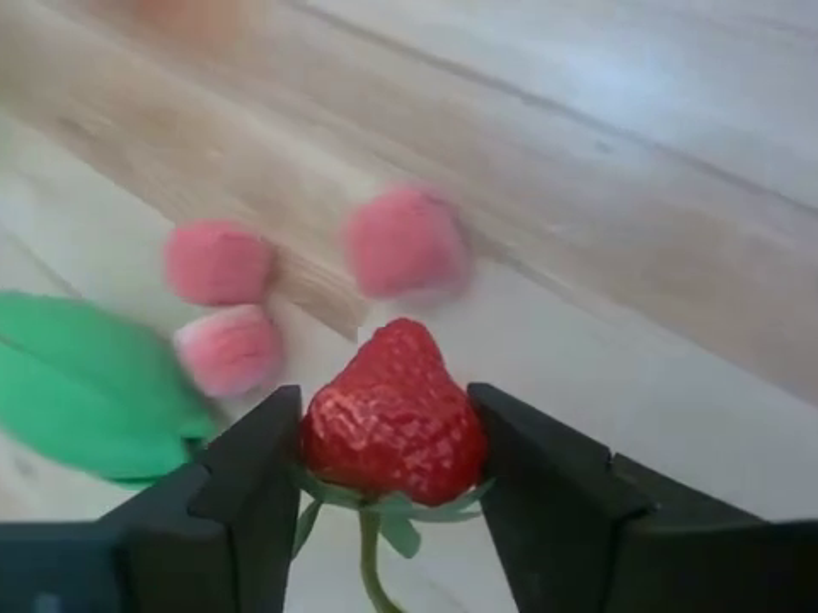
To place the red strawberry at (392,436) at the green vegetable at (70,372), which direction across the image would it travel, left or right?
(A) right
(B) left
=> B
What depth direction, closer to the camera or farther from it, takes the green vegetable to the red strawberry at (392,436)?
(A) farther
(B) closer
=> B
